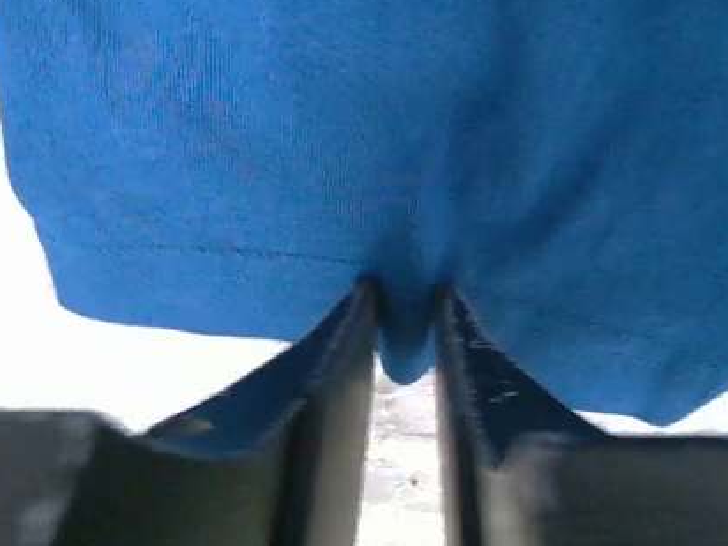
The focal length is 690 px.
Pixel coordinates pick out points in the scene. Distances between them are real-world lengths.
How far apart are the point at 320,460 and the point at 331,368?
0.66 inches

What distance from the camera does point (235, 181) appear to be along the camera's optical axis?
5.30 inches

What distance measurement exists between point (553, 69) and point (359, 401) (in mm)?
66

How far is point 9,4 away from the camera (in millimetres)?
117

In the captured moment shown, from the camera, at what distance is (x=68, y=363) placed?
0.180m

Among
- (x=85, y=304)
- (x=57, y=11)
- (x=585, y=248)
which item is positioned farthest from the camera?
(x=85, y=304)

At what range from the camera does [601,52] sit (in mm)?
111

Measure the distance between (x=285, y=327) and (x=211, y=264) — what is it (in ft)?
0.075

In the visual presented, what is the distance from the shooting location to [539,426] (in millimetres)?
78

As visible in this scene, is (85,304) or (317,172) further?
(85,304)

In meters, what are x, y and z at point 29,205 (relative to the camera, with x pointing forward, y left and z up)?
(0.144, 0.067, 0.014)

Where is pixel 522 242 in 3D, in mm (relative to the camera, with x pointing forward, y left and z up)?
(138, -32, 6)

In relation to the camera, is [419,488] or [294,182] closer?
[294,182]

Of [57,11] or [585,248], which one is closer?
[57,11]

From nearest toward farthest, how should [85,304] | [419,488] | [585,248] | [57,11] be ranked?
[57,11] < [585,248] < [85,304] < [419,488]

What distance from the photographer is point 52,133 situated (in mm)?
132

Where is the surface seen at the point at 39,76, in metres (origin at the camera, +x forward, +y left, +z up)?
(0.125, 0.057, 0.035)

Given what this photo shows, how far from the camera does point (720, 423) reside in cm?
16.8

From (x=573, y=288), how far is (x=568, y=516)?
4.67 inches

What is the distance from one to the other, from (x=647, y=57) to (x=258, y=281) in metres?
0.089

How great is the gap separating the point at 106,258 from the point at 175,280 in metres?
0.015

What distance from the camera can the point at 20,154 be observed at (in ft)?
0.447

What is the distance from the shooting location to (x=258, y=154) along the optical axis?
130mm
